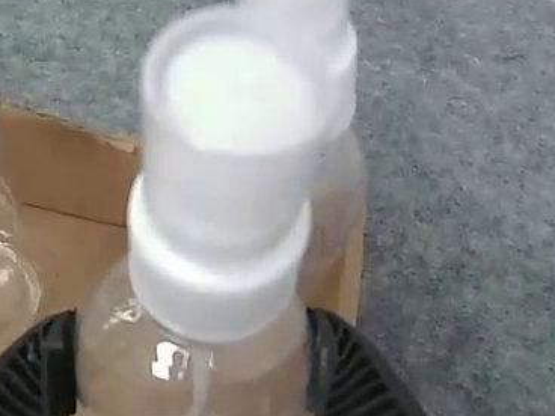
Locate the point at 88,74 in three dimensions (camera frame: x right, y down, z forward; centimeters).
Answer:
(-9.8, -6.9, 34.5)

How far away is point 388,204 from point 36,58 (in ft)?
0.640

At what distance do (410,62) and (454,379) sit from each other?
16.5cm

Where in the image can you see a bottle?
(202, 367)

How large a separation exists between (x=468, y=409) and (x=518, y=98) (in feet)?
0.537

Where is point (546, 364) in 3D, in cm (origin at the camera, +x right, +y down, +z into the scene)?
(10.5, 6.1, 27.9)

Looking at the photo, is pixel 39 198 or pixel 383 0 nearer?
pixel 39 198

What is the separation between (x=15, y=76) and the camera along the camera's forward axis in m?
0.339

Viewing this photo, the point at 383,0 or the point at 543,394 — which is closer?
the point at 543,394

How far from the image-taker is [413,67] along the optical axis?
0.353m

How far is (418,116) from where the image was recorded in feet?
1.105

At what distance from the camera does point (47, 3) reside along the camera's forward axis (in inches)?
14.49

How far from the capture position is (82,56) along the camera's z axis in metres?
0.352

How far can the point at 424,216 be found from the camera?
307 millimetres

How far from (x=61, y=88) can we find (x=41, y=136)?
94mm

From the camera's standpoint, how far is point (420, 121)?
1.102 ft

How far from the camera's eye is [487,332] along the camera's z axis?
0.921 ft
